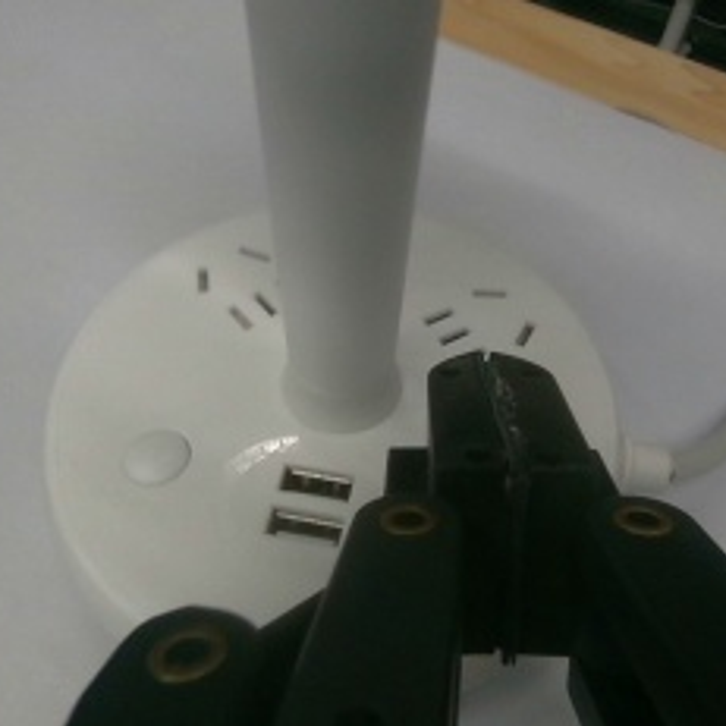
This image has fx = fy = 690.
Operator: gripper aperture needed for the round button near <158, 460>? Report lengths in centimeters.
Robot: 1.2 centimeters
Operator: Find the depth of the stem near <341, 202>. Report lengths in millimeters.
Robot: 93 millimeters
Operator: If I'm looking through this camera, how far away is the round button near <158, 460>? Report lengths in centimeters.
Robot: 12.7 centimeters
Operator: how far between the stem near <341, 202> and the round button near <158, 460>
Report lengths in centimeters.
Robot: 6.4 centimeters
